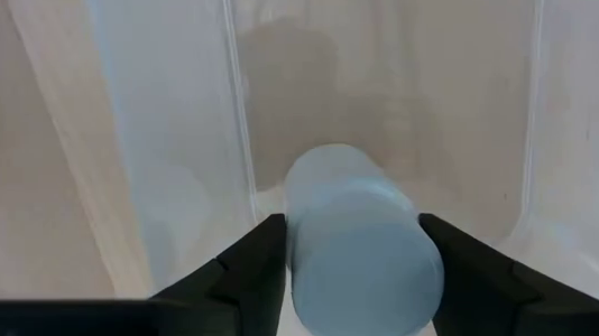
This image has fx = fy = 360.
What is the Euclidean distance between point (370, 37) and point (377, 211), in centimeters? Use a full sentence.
Point (370, 37) and point (377, 211) are 7.7 cm apart.
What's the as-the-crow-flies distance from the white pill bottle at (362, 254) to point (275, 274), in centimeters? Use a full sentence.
Measured point to point, the white pill bottle at (362, 254) and point (275, 274) are 2.6 cm apart.
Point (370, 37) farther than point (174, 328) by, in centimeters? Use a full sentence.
In this image, point (370, 37) is behind point (174, 328) by roughly 8.4 cm.
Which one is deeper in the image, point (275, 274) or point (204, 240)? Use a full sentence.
Out of point (204, 240) and point (275, 274), the one further from the camera is point (204, 240).
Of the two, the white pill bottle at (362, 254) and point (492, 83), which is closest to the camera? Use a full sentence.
Of point (492, 83) and the white pill bottle at (362, 254), the one nearer the lens is the white pill bottle at (362, 254).
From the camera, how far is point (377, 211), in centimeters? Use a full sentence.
The distance between the camera and point (377, 211) comes out to 8.2 cm.
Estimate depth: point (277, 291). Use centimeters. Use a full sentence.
Point (277, 291) appears at a camera distance of 9.6 cm.
